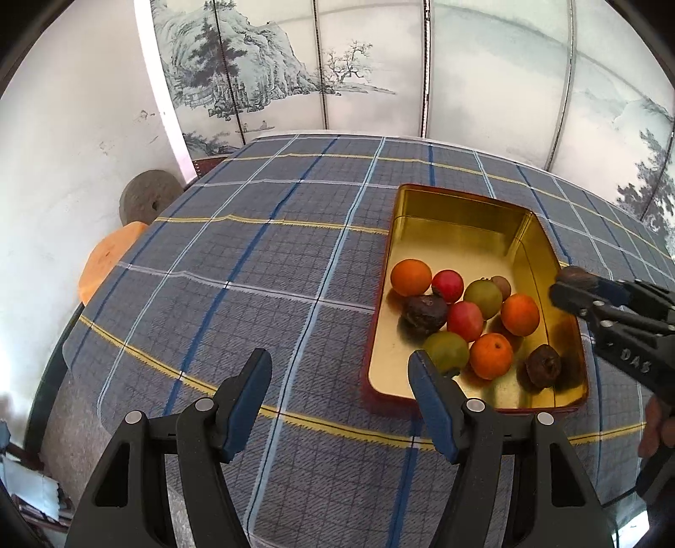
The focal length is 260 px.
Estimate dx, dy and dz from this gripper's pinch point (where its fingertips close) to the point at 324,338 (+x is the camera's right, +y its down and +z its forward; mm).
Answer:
(-11, 10, 84)

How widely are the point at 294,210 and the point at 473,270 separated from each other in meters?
0.236

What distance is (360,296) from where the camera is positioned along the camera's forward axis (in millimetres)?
239

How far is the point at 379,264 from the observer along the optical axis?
0.263 m

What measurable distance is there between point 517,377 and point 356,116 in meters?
1.049

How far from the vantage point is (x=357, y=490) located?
0.135 meters

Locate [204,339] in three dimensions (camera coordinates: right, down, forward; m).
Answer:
(-0.127, 0.052, 0.219)

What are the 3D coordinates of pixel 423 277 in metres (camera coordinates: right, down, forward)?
(0.072, -0.007, 0.213)

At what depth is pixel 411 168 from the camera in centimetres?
39.9

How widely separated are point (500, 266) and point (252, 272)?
276 millimetres

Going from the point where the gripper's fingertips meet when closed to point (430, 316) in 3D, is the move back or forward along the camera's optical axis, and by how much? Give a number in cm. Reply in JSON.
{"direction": "forward", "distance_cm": 5.5}

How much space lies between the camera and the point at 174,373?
0.644 feet

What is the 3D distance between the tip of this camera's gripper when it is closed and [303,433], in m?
0.084

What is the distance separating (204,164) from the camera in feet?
4.508

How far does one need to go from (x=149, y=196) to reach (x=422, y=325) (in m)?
1.582

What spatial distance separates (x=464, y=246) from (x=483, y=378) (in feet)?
0.520

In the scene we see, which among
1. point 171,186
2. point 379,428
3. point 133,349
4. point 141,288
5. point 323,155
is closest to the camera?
point 379,428

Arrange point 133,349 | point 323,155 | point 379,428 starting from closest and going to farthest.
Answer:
point 379,428
point 133,349
point 323,155

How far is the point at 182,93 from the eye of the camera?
38.17 inches

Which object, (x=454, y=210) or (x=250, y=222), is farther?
(x=250, y=222)

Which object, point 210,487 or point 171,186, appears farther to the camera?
point 171,186

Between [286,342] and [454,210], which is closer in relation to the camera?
[286,342]

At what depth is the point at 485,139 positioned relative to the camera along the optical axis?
0.682 metres

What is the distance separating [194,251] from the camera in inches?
11.82

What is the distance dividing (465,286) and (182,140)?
175.0 cm

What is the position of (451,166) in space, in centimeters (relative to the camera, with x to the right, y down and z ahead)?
(20.6, -21.7, 40.6)

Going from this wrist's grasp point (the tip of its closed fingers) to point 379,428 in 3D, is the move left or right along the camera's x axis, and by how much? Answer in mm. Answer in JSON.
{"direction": "right", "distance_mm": 30}
